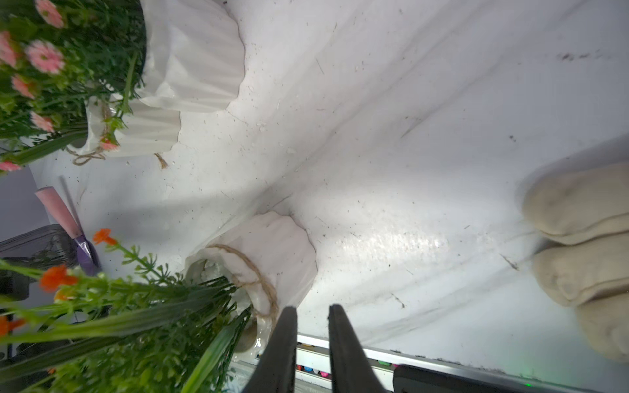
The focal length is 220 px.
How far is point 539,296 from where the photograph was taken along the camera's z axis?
145 mm

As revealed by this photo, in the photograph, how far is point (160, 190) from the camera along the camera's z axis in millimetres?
304

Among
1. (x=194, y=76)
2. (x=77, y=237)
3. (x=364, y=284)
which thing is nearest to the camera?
(x=194, y=76)

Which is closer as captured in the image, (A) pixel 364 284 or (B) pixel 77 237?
(A) pixel 364 284

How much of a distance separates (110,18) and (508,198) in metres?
0.257

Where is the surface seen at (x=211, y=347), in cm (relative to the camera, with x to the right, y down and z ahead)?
(-5.3, 7.7, 11.7)

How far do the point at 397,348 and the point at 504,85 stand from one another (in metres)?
0.205

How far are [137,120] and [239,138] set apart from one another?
10.0 centimetres

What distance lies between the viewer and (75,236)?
449 mm

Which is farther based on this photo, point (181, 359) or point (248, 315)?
point (248, 315)

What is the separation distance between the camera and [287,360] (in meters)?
0.067

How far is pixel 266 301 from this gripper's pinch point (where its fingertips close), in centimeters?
5.6

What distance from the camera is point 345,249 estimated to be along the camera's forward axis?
0.200 meters

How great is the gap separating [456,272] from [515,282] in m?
0.034

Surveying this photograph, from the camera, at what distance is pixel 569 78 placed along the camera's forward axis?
119 mm

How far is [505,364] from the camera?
0.163 m

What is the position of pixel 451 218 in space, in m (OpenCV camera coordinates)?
(0.101, 0.017, 0.158)

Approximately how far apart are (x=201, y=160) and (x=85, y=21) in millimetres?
152

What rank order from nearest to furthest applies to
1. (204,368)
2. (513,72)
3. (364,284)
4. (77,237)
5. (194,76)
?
(204,368), (513,72), (194,76), (364,284), (77,237)

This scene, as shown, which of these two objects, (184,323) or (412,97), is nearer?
(184,323)

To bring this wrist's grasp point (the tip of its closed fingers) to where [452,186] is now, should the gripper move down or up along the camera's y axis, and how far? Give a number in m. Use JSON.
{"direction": "up", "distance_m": 0.054}

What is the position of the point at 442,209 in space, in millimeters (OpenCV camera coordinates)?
(95, 12, 159)

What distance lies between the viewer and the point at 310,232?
0.212 metres

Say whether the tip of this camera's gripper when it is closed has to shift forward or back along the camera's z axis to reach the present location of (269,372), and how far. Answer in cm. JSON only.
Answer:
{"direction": "back", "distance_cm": 3.4}

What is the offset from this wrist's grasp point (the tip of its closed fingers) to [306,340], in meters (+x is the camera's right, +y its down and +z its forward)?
(-0.005, 0.102, 0.149)

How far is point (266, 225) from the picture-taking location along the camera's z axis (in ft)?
0.629

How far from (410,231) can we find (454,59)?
0.367 feet
